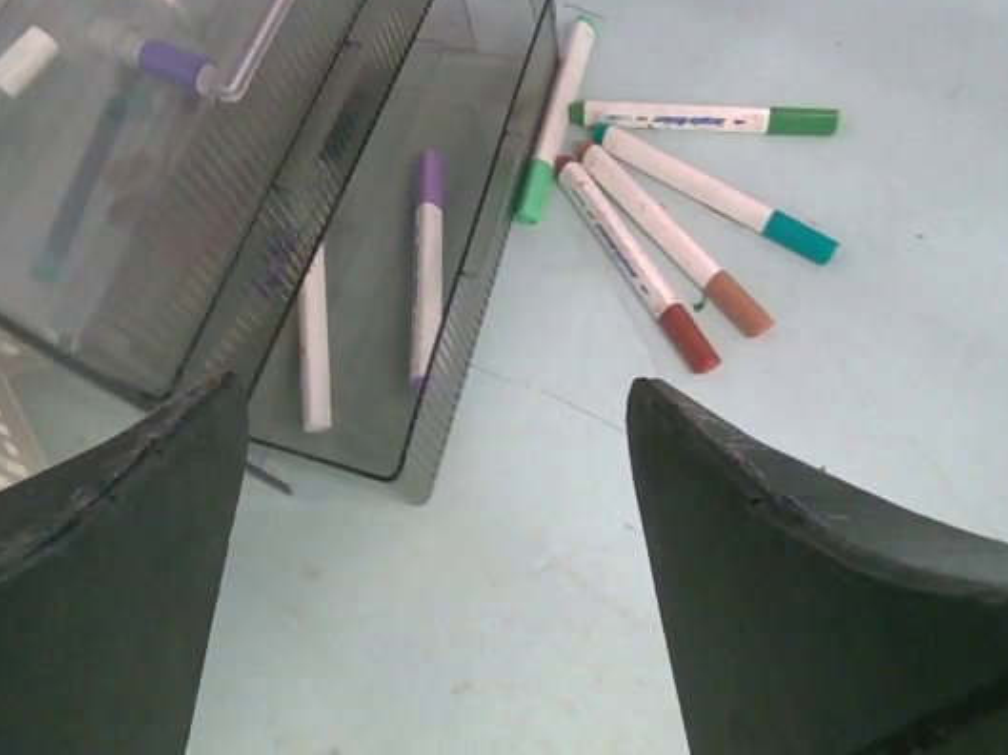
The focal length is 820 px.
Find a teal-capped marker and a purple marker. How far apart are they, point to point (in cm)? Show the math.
Teal-capped marker: at (679, 174), depth ≈ 37.6 cm
Purple marker: at (431, 164), depth ≈ 39.4 cm
Offset in the image plane ≈ 11.4 cm
Depth offset = 39.4 - 37.6 = 1.8 cm
Total distance = √(offset in the image plane² + depth offset²) = √(11.4² + 1.8²) = 11.5 cm
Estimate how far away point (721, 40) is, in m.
0.413
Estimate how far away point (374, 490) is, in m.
0.351
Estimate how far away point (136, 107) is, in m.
0.318
